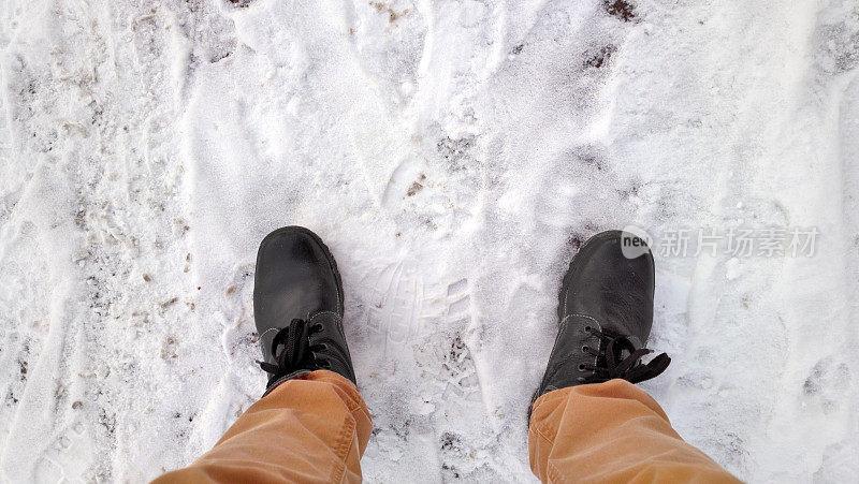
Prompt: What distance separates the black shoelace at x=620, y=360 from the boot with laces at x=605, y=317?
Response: 56mm.

